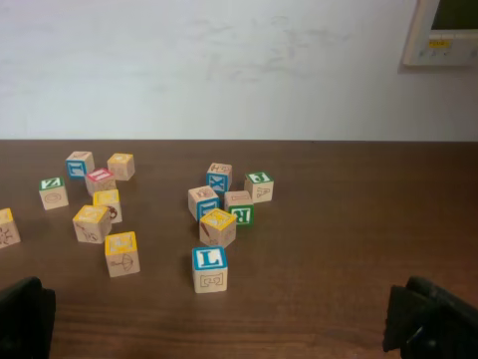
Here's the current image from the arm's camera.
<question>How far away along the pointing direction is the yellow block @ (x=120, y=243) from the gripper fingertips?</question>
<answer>Roughly 0.20 m</answer>
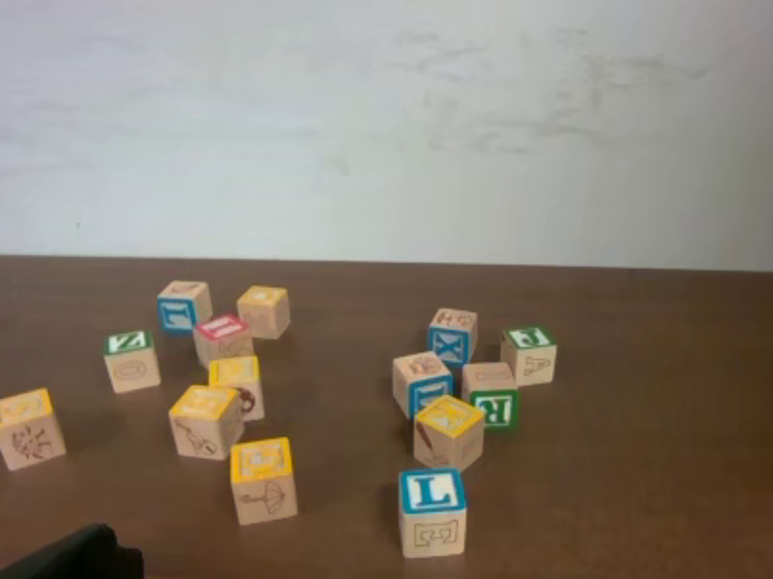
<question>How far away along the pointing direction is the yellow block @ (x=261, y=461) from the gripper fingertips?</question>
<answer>Roughly 0.20 m</answer>
